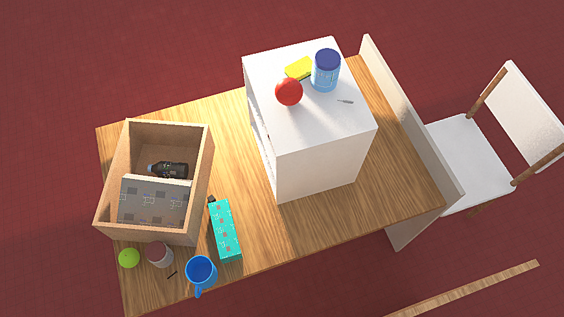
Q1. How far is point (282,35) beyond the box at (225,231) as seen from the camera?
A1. 1.46 m

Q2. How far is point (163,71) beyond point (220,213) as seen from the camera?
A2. 1.27 m

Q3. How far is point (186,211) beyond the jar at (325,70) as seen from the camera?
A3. 0.20 m

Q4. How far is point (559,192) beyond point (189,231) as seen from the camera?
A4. 1.00 m

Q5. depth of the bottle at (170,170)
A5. 1.41 m

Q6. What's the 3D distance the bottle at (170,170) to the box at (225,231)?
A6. 0.32 m

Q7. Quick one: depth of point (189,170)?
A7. 1.48 m

